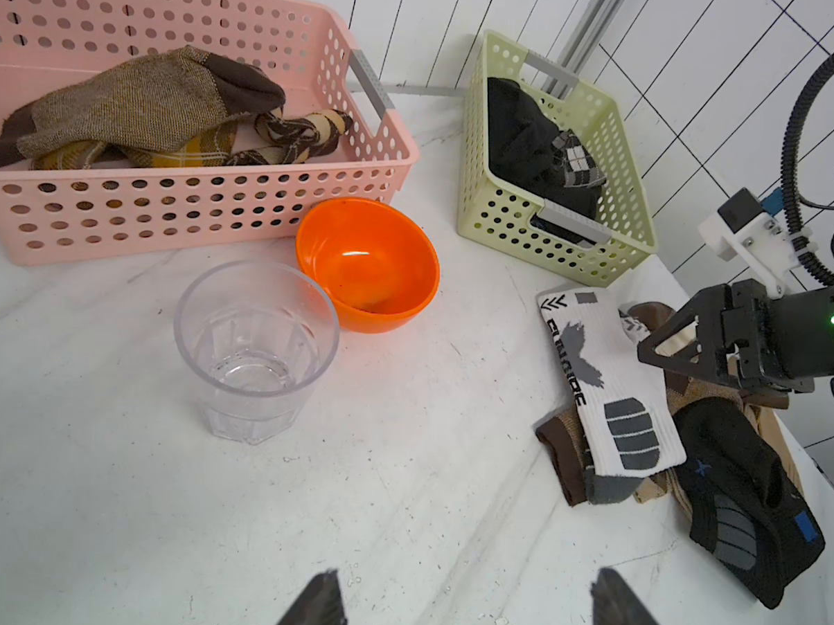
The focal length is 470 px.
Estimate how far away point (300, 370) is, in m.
0.31
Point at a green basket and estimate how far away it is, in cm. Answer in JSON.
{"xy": [499, 207], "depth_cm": 45.6}
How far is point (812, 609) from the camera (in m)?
0.44
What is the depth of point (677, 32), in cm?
63.5
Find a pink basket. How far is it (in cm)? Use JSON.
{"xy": [19, 22], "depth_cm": 35.6}
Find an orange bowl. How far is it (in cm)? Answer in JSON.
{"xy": [365, 250], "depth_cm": 39.8}
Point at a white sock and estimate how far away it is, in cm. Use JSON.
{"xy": [618, 388], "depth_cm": 42.6}
